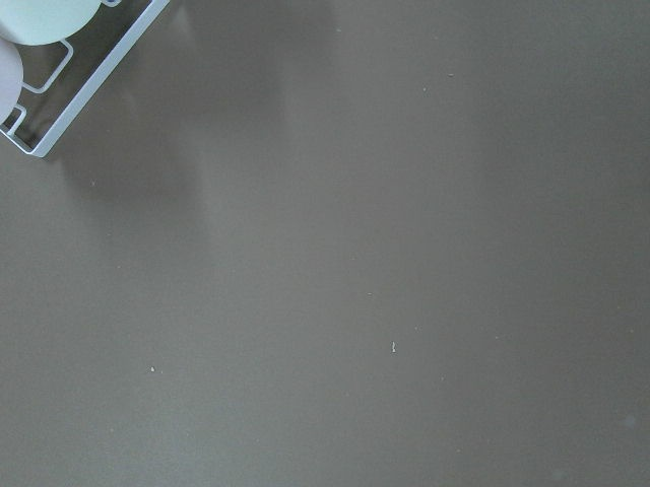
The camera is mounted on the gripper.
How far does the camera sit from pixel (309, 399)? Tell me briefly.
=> Pixel (309, 399) lies at roughly 14.2 inches from the camera.
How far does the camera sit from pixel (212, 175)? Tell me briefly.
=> Pixel (212, 175) lies at roughly 14.4 inches from the camera.
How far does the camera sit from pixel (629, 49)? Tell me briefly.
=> Pixel (629, 49) lies at roughly 13.5 inches from the camera.
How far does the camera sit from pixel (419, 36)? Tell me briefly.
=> Pixel (419, 36) lies at roughly 13.9 inches from the camera.
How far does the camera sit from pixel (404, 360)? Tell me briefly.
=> Pixel (404, 360) lies at roughly 14.0 inches from the camera.
